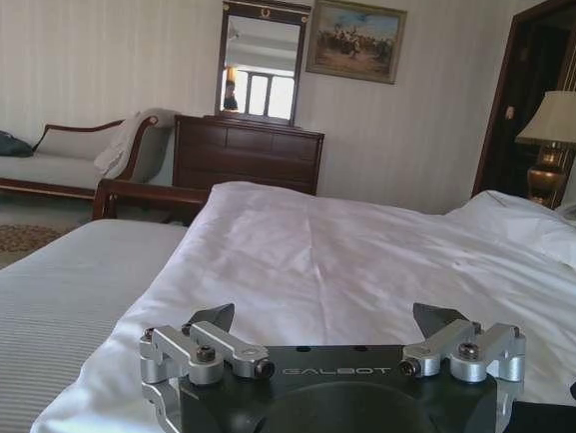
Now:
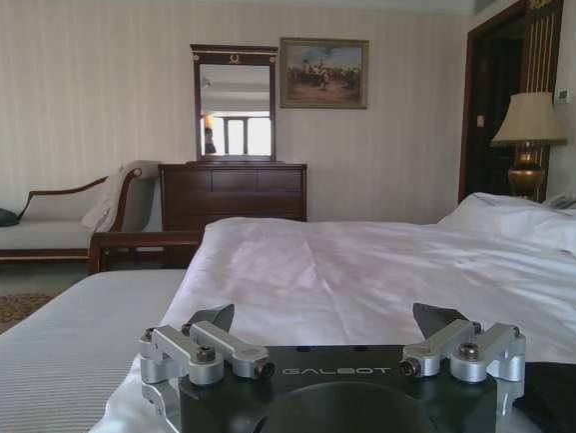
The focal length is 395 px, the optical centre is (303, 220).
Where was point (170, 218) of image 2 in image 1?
[180, 170]
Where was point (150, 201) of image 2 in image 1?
[163, 150]
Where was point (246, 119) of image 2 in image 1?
[270, 77]
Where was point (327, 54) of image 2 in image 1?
[362, 21]
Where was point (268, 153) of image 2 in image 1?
[287, 117]
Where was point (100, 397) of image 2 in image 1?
[85, 348]
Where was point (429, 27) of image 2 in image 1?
[473, 5]
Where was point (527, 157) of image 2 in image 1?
[550, 158]
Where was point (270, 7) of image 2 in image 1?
out of view
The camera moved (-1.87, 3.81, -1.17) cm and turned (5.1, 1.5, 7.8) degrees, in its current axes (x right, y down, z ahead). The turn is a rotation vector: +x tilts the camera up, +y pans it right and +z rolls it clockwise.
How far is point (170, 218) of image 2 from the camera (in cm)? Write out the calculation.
Same point in image 1: (180, 170)
Lens distortion: small
Without the rotation = (180, 170) rotated by (-5.1, -1.5, -7.8) degrees = (166, 223)
Parallax in y = 223 − 218 = 5 px, too small to triangulate
Estimated depth ≈ 308.3 cm
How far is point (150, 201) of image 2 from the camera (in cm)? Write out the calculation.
Same point in image 1: (163, 150)
Lens distortion: small
Without the rotation = (163, 150) rotated by (-5.1, -1.5, -7.8) degrees = (147, 205)
Parallax in y = 205 − 201 = 4 px, too small to triangulate
Estimated depth ≈ 321.6 cm
